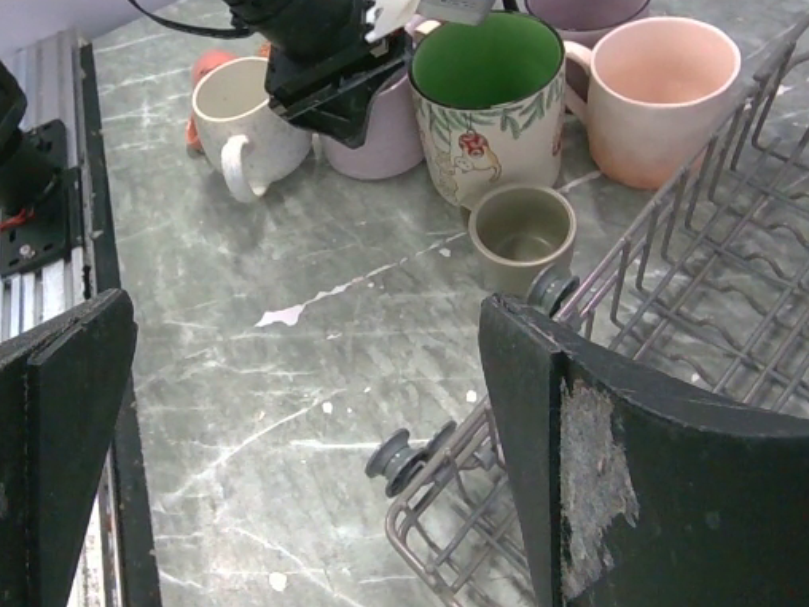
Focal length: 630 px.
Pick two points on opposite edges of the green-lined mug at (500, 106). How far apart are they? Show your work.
Physical size ≈ 9.6 cm
Endpoints: (417, 120), (563, 97)
Size in pixels = √((563 - 417)² + (120 - 97)²) = 148 px
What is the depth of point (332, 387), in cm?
42.6
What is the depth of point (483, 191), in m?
0.452
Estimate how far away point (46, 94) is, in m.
0.741
